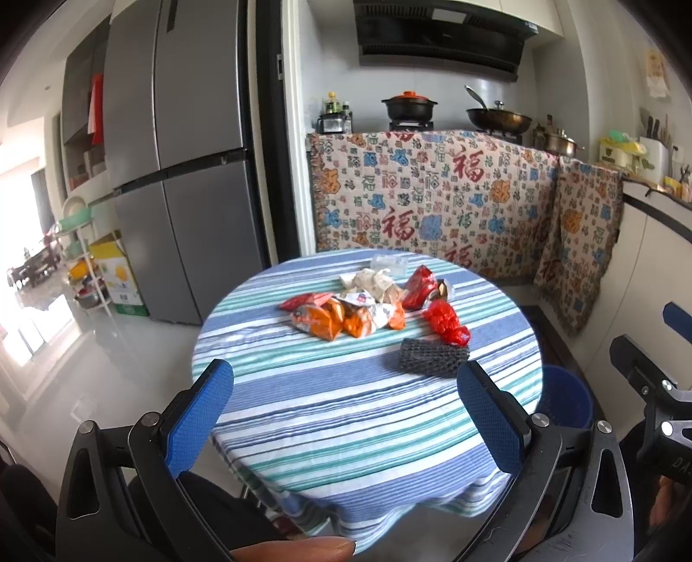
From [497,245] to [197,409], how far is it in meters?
1.021

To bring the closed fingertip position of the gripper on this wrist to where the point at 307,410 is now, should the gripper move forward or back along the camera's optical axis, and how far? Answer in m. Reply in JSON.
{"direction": "forward", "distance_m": 0.176}

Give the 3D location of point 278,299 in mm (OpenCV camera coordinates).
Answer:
(-134, 34, 528)

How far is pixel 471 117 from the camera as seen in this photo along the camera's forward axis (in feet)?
2.963

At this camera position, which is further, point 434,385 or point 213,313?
point 213,313

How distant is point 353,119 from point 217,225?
85.3cm

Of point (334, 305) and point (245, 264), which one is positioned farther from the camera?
point (245, 264)

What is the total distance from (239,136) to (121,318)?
128.6 centimetres

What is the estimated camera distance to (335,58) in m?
0.986

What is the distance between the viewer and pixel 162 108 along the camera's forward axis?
24.68 inches

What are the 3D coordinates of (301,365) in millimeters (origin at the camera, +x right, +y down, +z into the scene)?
(-63, 122, 374)

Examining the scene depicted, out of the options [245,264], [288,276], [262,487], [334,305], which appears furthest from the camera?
[245,264]

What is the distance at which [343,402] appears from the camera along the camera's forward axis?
0.316m

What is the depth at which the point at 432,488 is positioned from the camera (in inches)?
8.30

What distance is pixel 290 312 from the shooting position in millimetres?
487

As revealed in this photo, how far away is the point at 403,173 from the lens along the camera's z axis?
79.3 centimetres

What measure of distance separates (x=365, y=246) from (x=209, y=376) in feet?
2.828

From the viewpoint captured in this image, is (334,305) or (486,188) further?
(486,188)

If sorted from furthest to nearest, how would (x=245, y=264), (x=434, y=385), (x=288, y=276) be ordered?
(x=245, y=264) > (x=288, y=276) > (x=434, y=385)

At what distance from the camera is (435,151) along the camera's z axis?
0.741 meters

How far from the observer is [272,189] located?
77.2cm

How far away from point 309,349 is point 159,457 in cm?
36.2

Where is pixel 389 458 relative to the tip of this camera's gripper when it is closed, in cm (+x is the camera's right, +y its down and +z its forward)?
(5.2, 16.2, 11.7)

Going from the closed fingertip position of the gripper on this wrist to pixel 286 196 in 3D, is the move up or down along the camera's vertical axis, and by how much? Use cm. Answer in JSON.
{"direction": "up", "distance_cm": 30.5}

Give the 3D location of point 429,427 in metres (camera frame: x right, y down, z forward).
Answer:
(0.105, 0.176, 0.277)

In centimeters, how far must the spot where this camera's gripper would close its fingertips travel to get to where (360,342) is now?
29.3

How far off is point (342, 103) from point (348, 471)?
4.636 feet
